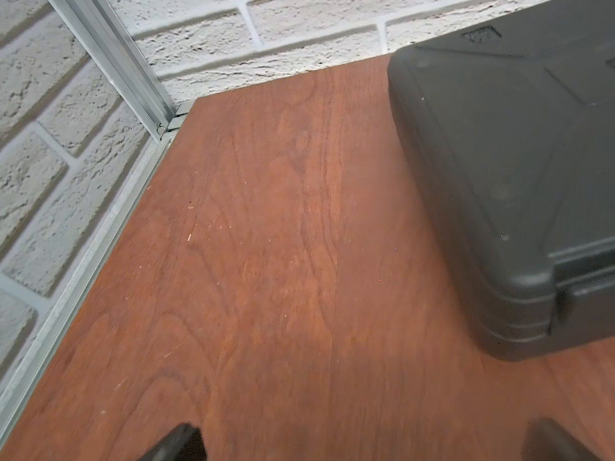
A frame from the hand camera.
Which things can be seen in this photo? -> The photo shows a dark plastic case, a reddish-brown wooden surface, a metal frame, a pale brick-patterned wall and the dark tips of a gripper.
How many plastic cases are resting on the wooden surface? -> There is one plastic case on the wooden surface.
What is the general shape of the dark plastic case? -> A rectangular box with rounded corners.
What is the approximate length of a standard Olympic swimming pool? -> A standard Olympic swimming pool is 50 metres long.
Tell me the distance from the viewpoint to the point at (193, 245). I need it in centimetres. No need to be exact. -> 28 centimeters.
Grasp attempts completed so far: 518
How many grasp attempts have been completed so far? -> So far, 518 grasp attempts have been completed.
